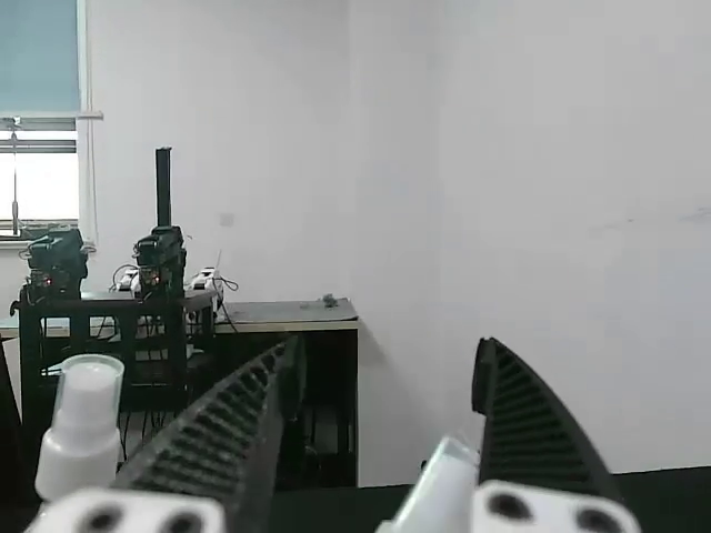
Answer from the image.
Query: From where the camera stands, is point (199, 58) or point (178, 483) closer?
Result: point (178, 483)
Query: Length of the straight line joining point (178, 483) and point (687, 492) in metres?
Result: ~0.40 metres
Query: which is nearer, point (123, 181) or point (687, 492)
Result: point (687, 492)
Query: I want to know how far point (264, 53) is from the camera. I need it in metres.
Result: ~2.14 metres
Query: Quick check: how far is point (199, 58) from point (521, 298) in metres?
Result: ~1.75 metres
